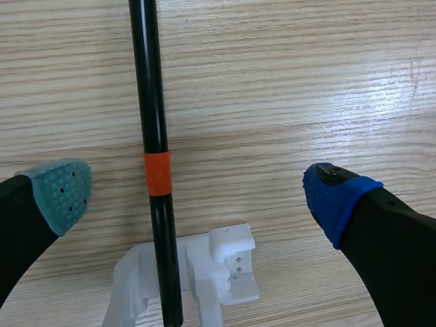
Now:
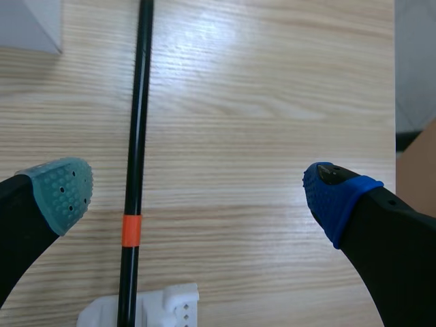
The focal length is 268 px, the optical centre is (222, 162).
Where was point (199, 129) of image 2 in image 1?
[240, 10]
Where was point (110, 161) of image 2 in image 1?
[114, 74]
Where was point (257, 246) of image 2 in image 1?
hidden
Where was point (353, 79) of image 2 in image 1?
out of view
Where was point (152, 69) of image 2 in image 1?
out of view
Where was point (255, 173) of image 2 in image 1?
[326, 75]
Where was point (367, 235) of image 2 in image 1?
on the gripper
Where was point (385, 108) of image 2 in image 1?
out of view
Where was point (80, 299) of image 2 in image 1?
[113, 247]
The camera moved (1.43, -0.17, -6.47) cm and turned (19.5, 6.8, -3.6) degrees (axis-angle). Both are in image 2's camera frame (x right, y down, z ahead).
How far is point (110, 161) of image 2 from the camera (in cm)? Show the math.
In image 1: (114, 74)
Lens distortion: small
With the camera's turn undone = (114, 74) rotated by (-19.5, -6.8, 3.6) degrees = (85, 159)
Shift in x = 85 - 110 = -25 px
Pixels from centre = 85 - 222 = -137 px
Depth = (focal length × move right - pixels from centre × move ahead) / shift = (268 × 1.43 - (-137) × (-6.47)) / (-25) = (383.24 - 886.39) / (-25) = -503.15 / (-25) = 20.1 cm
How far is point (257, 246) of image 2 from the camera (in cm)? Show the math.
In image 1: hidden, so can't triangulate
Estimated depth ≈ 23.6 cm
